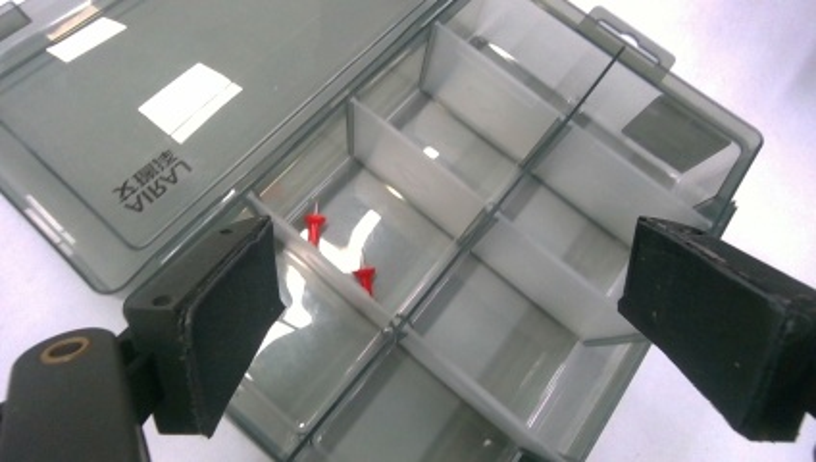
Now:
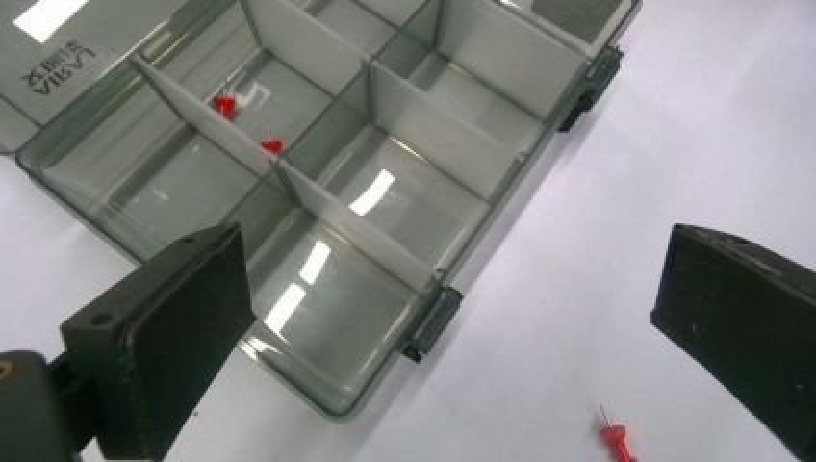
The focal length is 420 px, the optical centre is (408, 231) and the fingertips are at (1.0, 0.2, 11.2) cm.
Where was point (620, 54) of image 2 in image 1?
[734, 210]
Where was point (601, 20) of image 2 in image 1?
[700, 156]
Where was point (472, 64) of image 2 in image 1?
[562, 187]
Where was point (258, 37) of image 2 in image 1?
[352, 145]
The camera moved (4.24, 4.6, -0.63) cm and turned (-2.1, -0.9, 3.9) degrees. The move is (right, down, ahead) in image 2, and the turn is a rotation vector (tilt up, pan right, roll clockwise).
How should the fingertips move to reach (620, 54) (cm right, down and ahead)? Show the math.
In image 1: (734, 210)
Lens distortion: small
Corrected for the turn = (734, 210) rotated by (2.1, 0.9, -3.9) degrees = (743, 171)
Disparity in x = 743 - 620 = 123 px
Pixels from centre = 743 - 408 = 335 px
Depth = (focal length * move right - pixels from centre * move ahead) / disparity = (420 * 4.24 - 335 * (-0.63)) / 123 = (1780.8 - (-211.05)) / 123 = 1991.85 / 123 = 16.2 cm
Right of the camera = (x - centre x) * depth / focal length = (620 - 408) * 16.2 / 420 = 8.2 cm
Down from the camera = (y - centre y) * depth / focal length = (54 - 231) * 16.2 / 420 = -6.8 cm
Offset = (right, down, depth) - fingertips = (8.2, -6.8, 16.2) - (1.0, 0.2, 11.2) = (7.2, -7.0, 5.0) cm
Would closing now pinch that exact spot? no
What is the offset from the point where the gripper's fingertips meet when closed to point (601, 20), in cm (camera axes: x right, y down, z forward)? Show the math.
In image 1: (700, 156)
Lens distortion: small
Corrected for the turn = (700, 156) rotated by (2.1, 0.9, -3.9) degrees = (706, 119)
Disparity in x = 706 - 601 = 105 px
Pixels from centre = 706 - 408 = 298 px
Depth = (focal length * move right - pixels from centre * move ahead) / disparity = (420 * 4.24 - 298 * (-0.63)) / 105 = (1780.8 - (-187.74)) / 105 = 1968.54 / 105 = 18.7 cm
Right of the camera: about 8.8 cm
Down from the camera: about -9.5 cm
Offset = (right, down, depth) - fingertips = (8.8, -9.5, 18.7) - (1.0, 0.2, 11.2) = (7.8, -9.7, 7.5) cm
Would closing now pinch that exact spot? no
